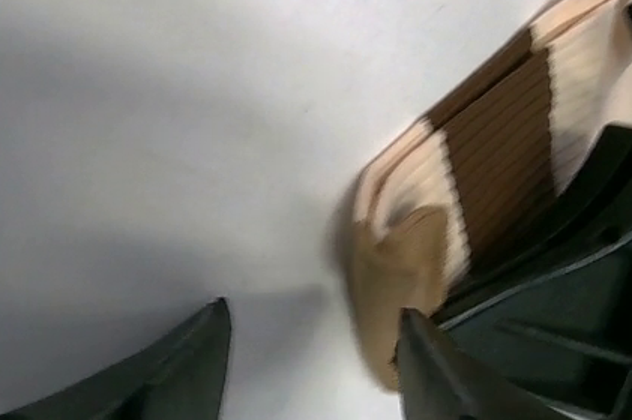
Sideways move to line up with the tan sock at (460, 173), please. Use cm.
4.9 cm right

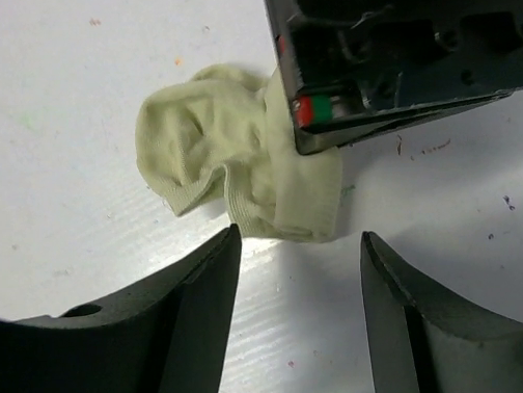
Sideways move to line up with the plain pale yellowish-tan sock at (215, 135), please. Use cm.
4.0 cm left

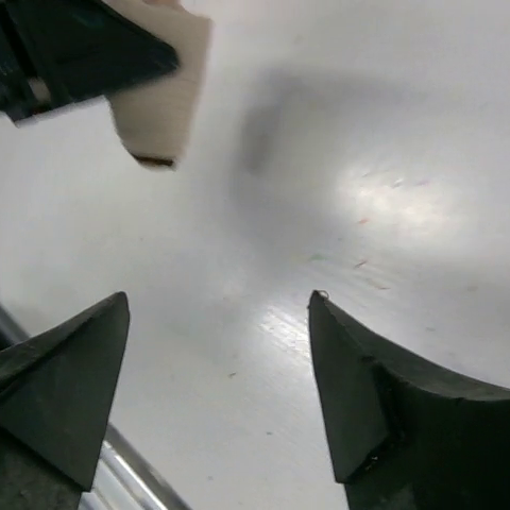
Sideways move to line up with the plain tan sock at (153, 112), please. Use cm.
4.3 cm left

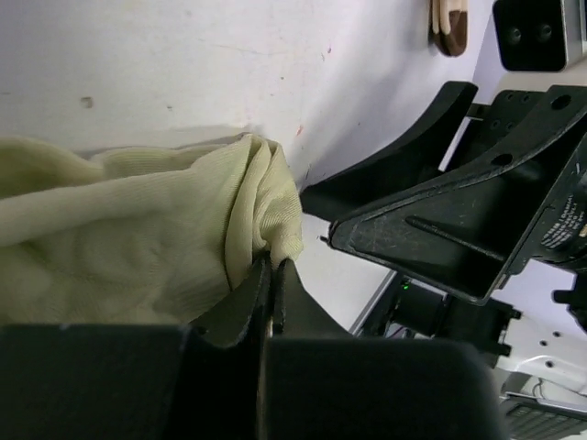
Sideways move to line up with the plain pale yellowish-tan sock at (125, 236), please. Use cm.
4.2 cm left

